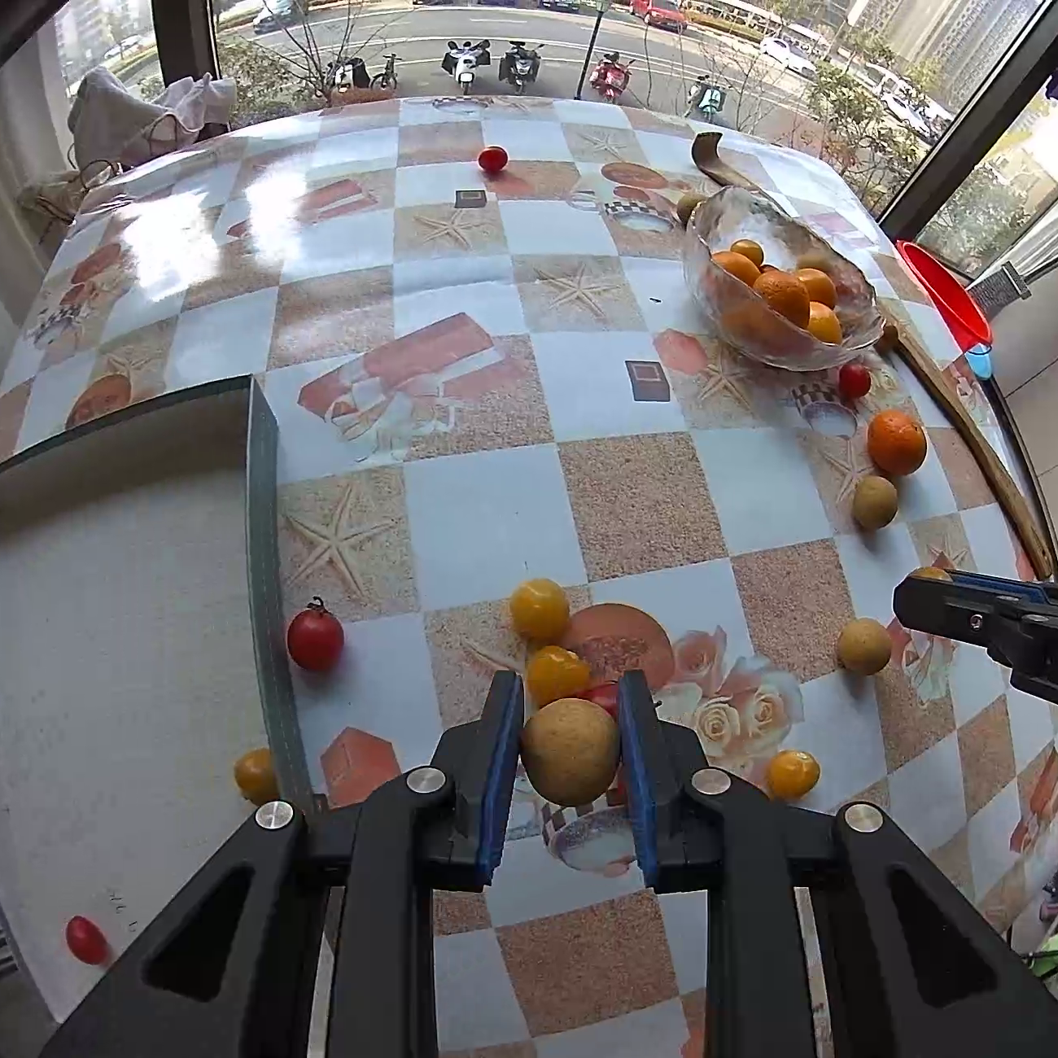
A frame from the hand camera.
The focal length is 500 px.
1. If the picture were rotated 90 degrees clockwise, would the red tomato at pixel 314,637 appear below or above the yellow tomato at pixel 540,608? Answer in JSON.
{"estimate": "above"}
2. If a cord tied at the lens exactly reached the red tomato at pixel 314,637, would it be too short for the tan fruit at pixel 572,736? Answer in JSON.
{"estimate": "no"}
3. Would the lens need a longer focus distance for the tan fruit at pixel 572,736 than for the red tomato at pixel 314,637? Answer in JSON.
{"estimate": "no"}
4. Which vertical rule-of-thirds line is the red tomato at pixel 314,637 farther from: right or left? Answer in JSON.
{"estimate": "right"}
